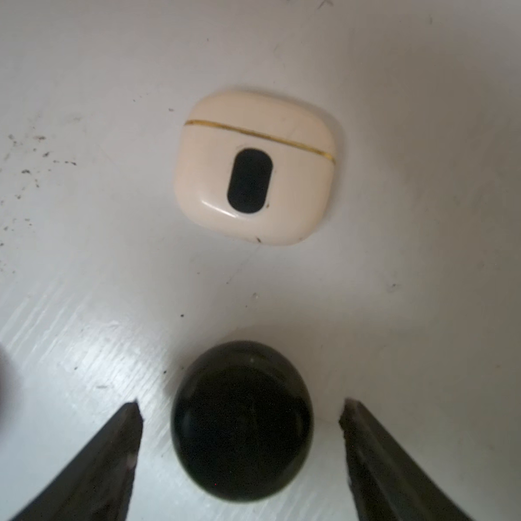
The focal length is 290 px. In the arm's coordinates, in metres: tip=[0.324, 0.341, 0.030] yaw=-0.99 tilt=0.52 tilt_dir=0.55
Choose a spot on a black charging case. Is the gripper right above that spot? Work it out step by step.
Black charging case: pixel (243, 450)
Going straight down, the gripper lands at: (237, 414)
Error right in the picture ~ 0.001 m
Error up in the picture ~ -0.011 m
Picture right, in the arm's axes = (cos(yaw), sin(yaw)) = (cos(-0.99), sin(-0.99)) = (0.549, -0.836)
Picture up, in the arm's axes = (-sin(yaw), cos(yaw)) = (0.836, 0.549)
Move = error right * picture right + error up * picture up = 0.001 * (0.549, -0.836) + (-0.011) * (0.836, 0.549) = (-0.009, -0.007) m
Goal = tip + move = (0.324, 0.341) + (-0.009, -0.007) = (0.315, 0.334) m
Distance to move = sqrt((-0.009)**2 + (-0.007)**2) = 0.011 m
Lined up (within 0.02 m)? 0.011 < 0.02, so yes
